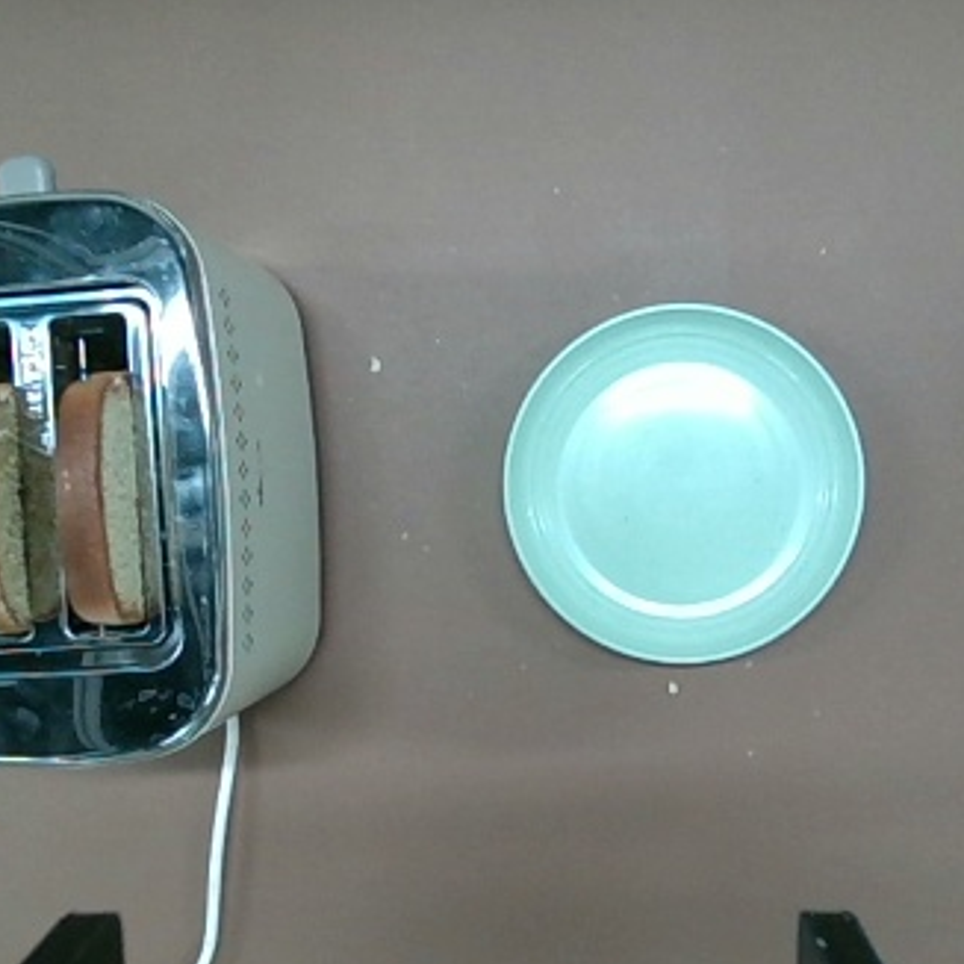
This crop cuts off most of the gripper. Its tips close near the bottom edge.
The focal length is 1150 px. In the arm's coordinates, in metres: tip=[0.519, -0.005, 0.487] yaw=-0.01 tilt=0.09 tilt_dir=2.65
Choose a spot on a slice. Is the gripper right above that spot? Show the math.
Slice: pixel (98, 417)
Where the gripper would land: (591, 575)
Error right in the image ≈ -0.188 m
Error up in the image ≈ 0.087 m
Image right, in the arm's axes = (cos(yaw), sin(yaw)) = (cos(-0.01), sin(-0.01)) = (1.000, -0.010)
Image up, in the arm's axes = (-sin(yaw), cos(yaw)) = (0.010, 1.000)
Move = error right · image right + error up · image up = -0.188 · (1.000, -0.010) + 0.087 · (0.010, 1.000) = (-0.187, 0.089) m
Target = tip + move = (0.519, -0.005) + (-0.187, 0.089) = (0.332, 0.084) m
Length of the move = √((-0.187)² + 0.089²) = 0.207 m
Lined up (within 0.02 m)? 0.207 ≥ 0.02, so no
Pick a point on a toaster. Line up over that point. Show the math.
Toaster: pixel (33, 287)
Where the gripper would land: (591, 575)
Error right in the image ≈ -0.229 m
Error up in the image ≈ 0.145 m
Image right, in the arm's axes = (cos(yaw), sin(yaw)) = (cos(-0.01), sin(-0.01)) = (1.000, -0.010)
Image up, in the arm's axes = (-sin(yaw), cos(yaw)) = (0.010, 1.000)
Move = error right · image right + error up · image up = -0.229 · (1.000, -0.010) + 0.145 · (0.010, 1.000) = (-0.228, 0.147) m
Target = tip + move = (0.519, -0.005) + (-0.228, 0.147) = (0.291, 0.142) m
Length of the move = √((-0.228)² + 0.147²) = 0.271 m
Lined up before moving (within 0.02 m)? 0.271 ≥ 0.02, so no
